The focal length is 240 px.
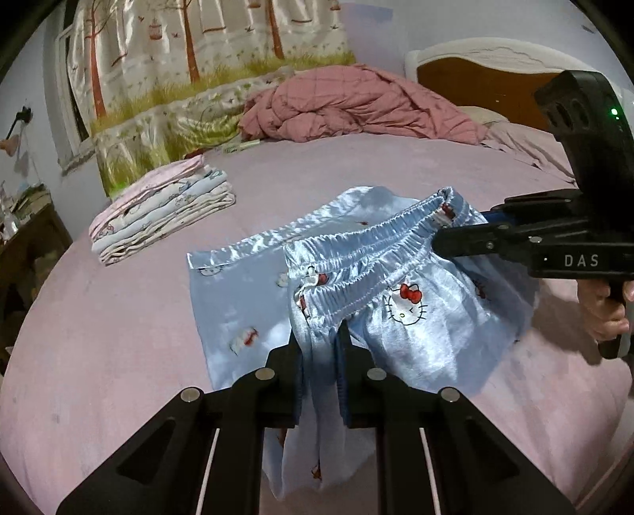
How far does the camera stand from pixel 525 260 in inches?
3.84

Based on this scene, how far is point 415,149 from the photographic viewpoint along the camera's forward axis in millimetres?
601

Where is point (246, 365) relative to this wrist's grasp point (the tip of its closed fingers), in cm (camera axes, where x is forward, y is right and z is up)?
(4.5, -5.5, -4.5)

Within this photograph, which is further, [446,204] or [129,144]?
[129,144]

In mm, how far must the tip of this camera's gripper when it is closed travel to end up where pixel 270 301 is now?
107

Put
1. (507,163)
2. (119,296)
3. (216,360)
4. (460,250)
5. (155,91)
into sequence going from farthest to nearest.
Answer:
(155,91) → (507,163) → (119,296) → (216,360) → (460,250)

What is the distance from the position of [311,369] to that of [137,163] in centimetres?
120.6

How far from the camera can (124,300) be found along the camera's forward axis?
0.896 feet

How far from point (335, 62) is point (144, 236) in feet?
4.178

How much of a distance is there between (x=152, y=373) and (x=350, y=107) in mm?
1010

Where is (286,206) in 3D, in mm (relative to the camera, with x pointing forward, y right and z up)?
(406, -50, 100)

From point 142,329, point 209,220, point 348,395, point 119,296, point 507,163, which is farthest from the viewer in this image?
point 507,163

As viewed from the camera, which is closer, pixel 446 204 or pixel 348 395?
pixel 348 395

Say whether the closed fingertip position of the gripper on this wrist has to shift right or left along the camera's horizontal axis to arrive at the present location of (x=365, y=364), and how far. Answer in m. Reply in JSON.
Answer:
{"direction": "right", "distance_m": 0.019}

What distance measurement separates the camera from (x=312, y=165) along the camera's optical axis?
0.574m

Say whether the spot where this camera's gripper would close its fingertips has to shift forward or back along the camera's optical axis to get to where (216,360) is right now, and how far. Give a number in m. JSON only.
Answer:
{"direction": "forward", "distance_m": 0.056}

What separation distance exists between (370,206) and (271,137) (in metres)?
0.776

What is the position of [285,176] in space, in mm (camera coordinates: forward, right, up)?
(536, -71, 205)

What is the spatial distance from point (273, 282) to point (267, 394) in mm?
182

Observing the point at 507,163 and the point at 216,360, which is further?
the point at 507,163

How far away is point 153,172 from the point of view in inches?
16.50

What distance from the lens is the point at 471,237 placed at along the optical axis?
0.128m

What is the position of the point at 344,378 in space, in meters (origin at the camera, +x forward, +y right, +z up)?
(0.078, 0.010, -0.040)

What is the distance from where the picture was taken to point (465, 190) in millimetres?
370

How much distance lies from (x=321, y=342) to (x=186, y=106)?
4.113ft

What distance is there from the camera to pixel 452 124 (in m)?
0.650

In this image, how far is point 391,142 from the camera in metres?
0.690
